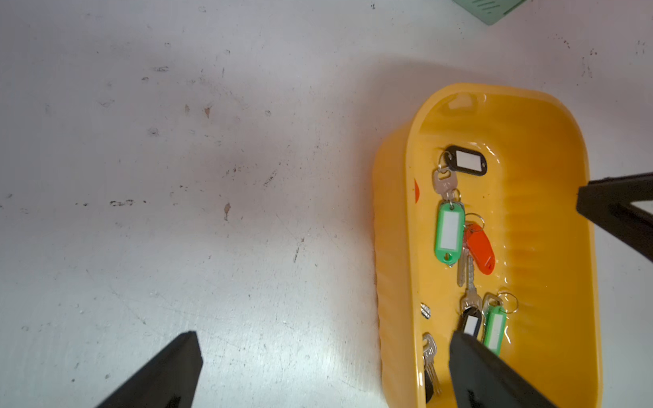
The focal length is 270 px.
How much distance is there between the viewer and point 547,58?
289mm

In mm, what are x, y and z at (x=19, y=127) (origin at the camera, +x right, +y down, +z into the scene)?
(-169, -40, 143)

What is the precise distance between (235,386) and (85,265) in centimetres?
11.6

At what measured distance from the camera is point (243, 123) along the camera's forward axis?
0.598 feet

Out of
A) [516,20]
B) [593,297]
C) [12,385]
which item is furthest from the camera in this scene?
[516,20]

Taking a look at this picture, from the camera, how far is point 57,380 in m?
0.147

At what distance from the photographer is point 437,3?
0.786 ft

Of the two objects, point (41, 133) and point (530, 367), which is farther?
point (530, 367)

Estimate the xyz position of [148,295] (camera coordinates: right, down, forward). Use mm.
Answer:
(-109, 52, 162)

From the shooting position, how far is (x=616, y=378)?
320 mm

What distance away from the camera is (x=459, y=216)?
0.771ft

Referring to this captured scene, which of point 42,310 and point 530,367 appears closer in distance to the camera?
point 42,310

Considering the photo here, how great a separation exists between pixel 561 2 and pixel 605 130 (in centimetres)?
14.8

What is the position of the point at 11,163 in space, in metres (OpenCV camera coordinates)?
(-0.171, -0.021, 0.142)

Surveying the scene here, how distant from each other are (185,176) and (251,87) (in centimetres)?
7.2

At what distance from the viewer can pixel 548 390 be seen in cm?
22.7

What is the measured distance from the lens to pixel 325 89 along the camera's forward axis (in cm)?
20.2

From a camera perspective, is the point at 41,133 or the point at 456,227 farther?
the point at 456,227

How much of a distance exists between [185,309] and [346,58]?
0.204 metres

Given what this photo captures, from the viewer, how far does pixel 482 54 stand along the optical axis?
0.845 feet

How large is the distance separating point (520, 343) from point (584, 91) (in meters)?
0.275

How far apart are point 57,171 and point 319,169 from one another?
0.156m

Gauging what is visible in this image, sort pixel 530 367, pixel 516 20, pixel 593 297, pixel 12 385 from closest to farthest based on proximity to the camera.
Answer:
pixel 12 385, pixel 593 297, pixel 530 367, pixel 516 20
